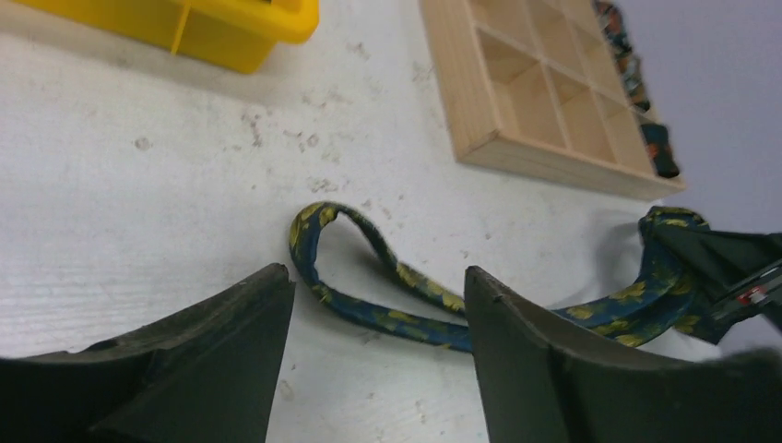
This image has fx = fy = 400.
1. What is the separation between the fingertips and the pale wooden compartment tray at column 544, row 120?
I estimate 329mm.
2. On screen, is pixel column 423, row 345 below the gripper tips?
Yes.
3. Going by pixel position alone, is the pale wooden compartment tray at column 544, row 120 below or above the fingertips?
In the frame, the pale wooden compartment tray at column 544, row 120 is above the fingertips.
